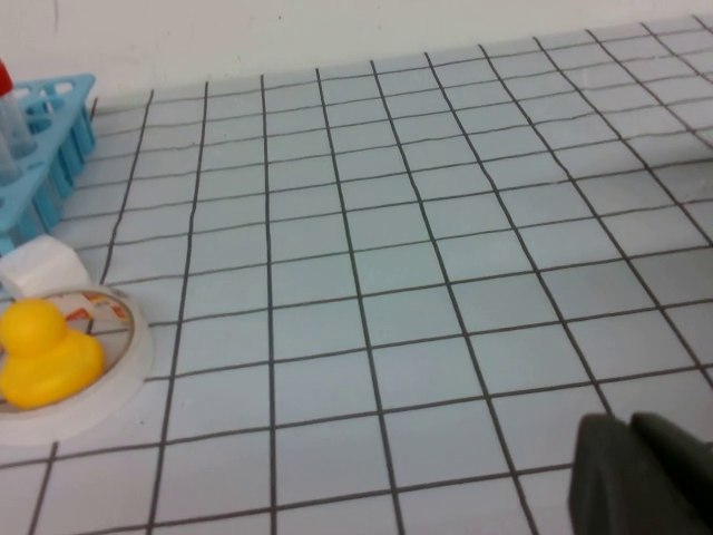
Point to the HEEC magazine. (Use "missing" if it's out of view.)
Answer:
missing
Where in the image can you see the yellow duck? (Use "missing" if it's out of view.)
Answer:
(45,354)
